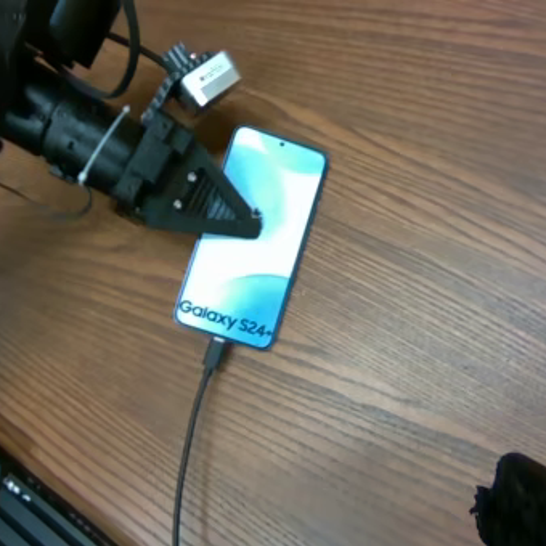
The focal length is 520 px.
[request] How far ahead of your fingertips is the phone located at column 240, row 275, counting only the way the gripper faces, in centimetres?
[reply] 29.3 centimetres
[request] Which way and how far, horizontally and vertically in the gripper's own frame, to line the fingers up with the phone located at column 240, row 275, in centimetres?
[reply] left: 0.3 centimetres and down: 8.6 centimetres
